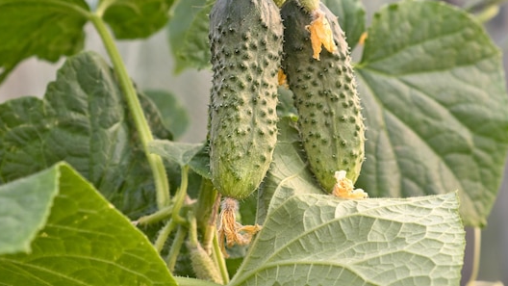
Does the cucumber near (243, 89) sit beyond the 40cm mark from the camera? yes
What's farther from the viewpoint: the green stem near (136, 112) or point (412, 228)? green stem near (136, 112)
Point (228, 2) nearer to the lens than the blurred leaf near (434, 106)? yes
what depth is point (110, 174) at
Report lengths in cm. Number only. 63.3
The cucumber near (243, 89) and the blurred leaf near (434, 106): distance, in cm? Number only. 22.6
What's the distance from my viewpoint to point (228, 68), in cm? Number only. 51.6
